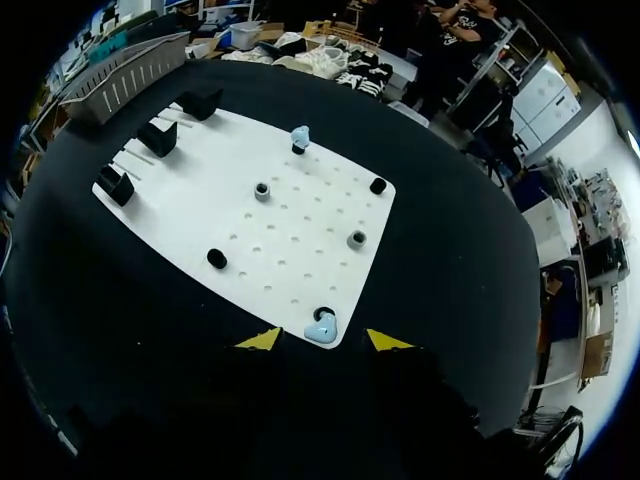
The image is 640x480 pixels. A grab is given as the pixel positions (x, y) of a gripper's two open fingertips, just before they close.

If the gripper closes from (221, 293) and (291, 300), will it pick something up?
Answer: No

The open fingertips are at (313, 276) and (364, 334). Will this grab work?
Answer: No

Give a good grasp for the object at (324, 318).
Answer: [[276, 327], [346, 325]]

